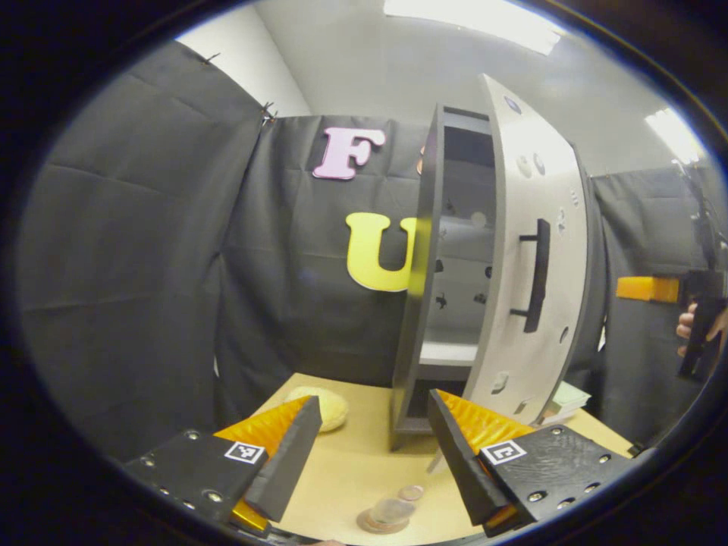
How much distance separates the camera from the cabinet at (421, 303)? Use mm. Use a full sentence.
From the lens, the cabinet at (421, 303) is about 409 mm away.
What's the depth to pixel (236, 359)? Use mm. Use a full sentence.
Seen from the camera, pixel (236, 359) lies at a depth of 911 mm.
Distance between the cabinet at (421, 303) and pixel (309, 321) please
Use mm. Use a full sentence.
Measured in 3D, the distance from the cabinet at (421, 303) to pixel (309, 321) is 580 mm.
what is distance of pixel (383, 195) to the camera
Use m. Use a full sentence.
Pixel (383, 195) sits 0.929 m from the camera.
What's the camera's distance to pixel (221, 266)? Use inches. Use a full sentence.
The depth of pixel (221, 266) is 34.6 in.
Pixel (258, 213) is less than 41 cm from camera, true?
no
